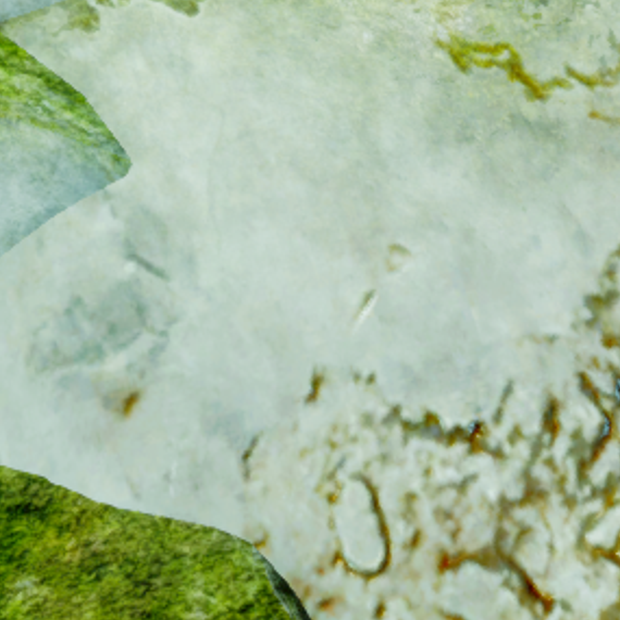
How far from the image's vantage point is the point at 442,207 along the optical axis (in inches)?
79.0

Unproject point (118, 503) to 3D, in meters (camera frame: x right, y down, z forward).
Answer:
(-0.46, 0.48, 1.83)

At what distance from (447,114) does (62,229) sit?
1.14 metres

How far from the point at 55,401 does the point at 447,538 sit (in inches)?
41.9

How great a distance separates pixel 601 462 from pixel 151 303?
129 centimetres

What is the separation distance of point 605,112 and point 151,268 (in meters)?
1.46

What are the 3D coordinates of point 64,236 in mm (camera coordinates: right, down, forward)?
(-626, -194, 1988)

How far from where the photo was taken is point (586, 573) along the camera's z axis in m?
1.72

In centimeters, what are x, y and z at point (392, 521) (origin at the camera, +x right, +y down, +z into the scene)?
(22, 55, 178)

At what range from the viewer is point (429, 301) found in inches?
76.3

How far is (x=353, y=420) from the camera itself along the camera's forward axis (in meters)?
1.86

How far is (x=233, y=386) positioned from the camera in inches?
74.8

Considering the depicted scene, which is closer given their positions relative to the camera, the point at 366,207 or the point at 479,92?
the point at 366,207

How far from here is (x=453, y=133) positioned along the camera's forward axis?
209cm

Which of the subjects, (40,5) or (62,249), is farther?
(40,5)

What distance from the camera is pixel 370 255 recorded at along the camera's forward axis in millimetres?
1969

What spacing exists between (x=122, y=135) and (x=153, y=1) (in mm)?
427

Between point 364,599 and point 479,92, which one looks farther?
point 479,92

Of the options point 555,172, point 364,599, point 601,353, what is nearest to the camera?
point 364,599

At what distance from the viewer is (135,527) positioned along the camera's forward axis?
179cm

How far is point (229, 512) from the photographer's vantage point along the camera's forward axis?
5.95ft

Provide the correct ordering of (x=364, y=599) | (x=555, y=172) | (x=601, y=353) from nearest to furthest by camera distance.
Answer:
(x=364, y=599) < (x=601, y=353) < (x=555, y=172)

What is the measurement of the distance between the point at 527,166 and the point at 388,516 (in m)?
1.12
